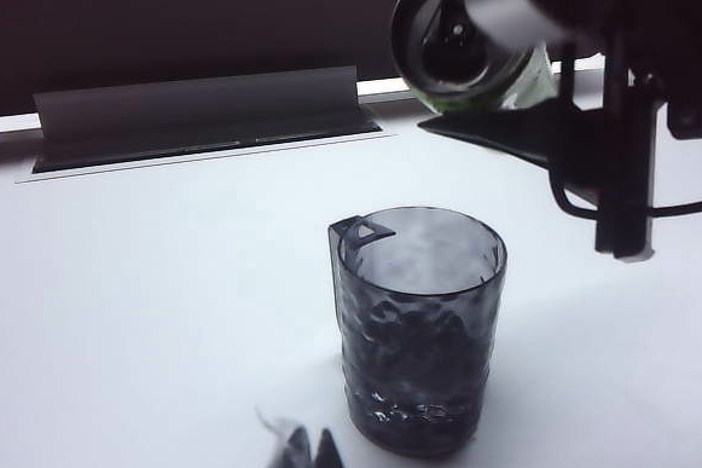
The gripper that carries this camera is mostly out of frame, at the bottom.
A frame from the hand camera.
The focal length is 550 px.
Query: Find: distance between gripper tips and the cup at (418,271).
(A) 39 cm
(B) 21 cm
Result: B
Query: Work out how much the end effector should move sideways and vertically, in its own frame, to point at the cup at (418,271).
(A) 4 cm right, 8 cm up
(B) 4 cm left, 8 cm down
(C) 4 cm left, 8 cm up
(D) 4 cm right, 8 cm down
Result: D
